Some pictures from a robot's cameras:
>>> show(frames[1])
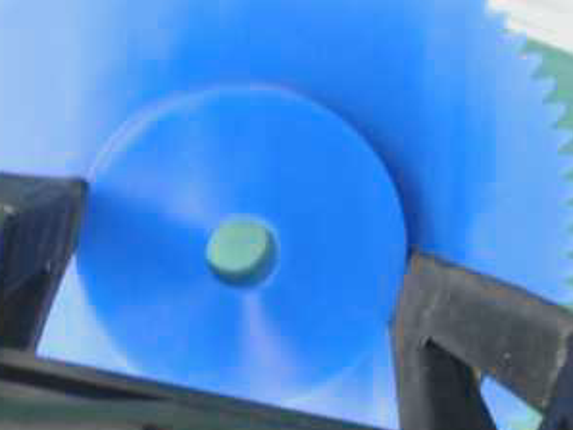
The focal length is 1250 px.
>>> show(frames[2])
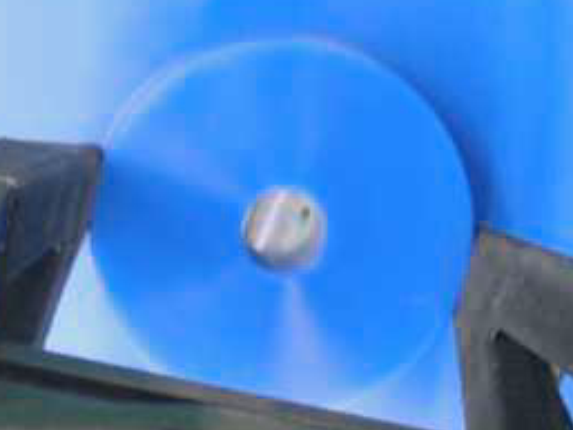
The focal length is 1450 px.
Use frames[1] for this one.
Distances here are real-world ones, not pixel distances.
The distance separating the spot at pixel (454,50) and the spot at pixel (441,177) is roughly 0.018 m.
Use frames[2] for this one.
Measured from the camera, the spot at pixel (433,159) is 0.178 m away.
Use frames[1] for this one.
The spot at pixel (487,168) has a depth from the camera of 0.183 m.
